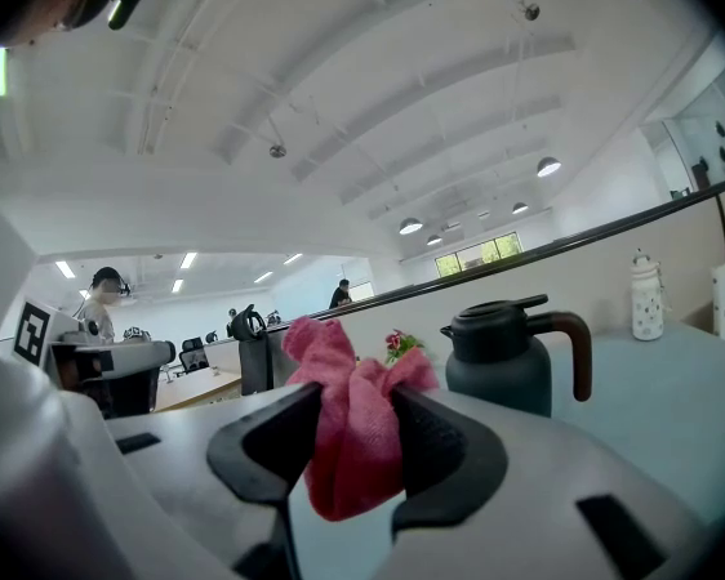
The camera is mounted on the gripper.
[request] Which one is farther, camera-wise: the surface at 512,174 or the dark kettle @ 507,356?
[reply] The surface at 512,174 is farther.
[request] Which sits closer to the camera, the surface at 400,174 or the pink cloth @ 352,424, in this frame?
[reply] Pretty sure it's the pink cloth @ 352,424.
[request] The surface at 205,235 and the surface at 427,367: which is further from the camera?
[reply] That's the surface at 205,235.
[request] what is distance of the surface at 230,159 to the camera
[reply] 221 cm or so.
[request] At what distance from the camera does the surface at 405,190 appear?
[reply] Approximately 468 cm.
[request] From this vantage point, how far off is the surface at 530,294?
[reply] Roughly 41 cm from the viewpoint.
[request] Distance of the pink cloth @ 352,424 relative to the surface at 405,190?
[reply] About 543 cm, straight-line.
